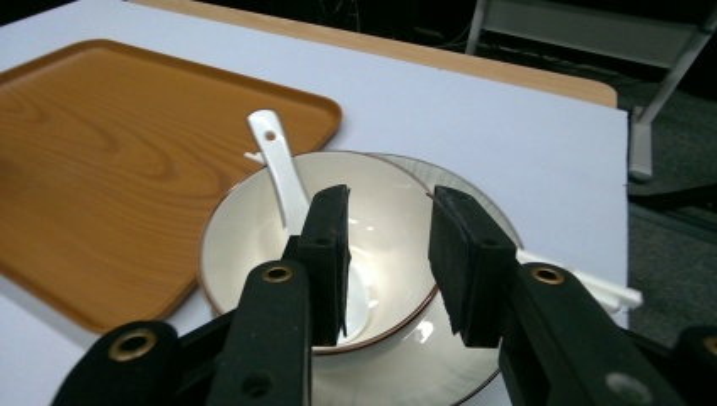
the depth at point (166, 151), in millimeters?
321
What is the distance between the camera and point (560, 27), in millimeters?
1368
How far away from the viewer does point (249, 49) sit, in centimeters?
45.7
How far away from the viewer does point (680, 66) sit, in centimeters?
125.1
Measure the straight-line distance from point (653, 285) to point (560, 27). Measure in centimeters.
96.4
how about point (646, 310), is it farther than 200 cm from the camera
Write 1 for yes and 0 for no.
0
